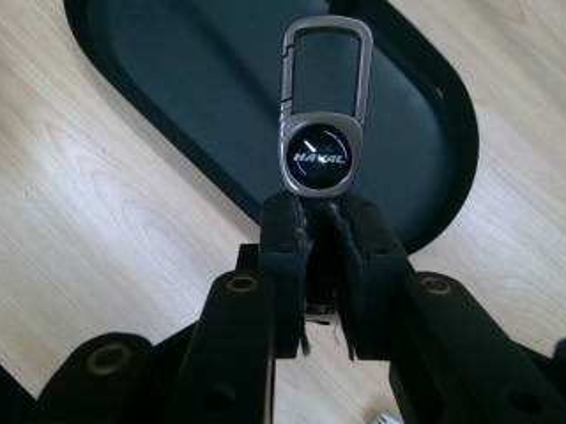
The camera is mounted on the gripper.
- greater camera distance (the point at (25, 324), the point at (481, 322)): The point at (25, 324).
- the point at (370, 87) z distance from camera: 26.1 centimeters.
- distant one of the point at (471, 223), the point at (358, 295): The point at (471, 223).
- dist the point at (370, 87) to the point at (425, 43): 4.2 centimeters.
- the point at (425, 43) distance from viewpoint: 24.0 centimeters.
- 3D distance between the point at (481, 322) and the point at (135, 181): 24.4 centimeters.
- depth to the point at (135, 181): 26.3 centimeters.
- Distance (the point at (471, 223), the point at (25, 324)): 31.3 centimeters.
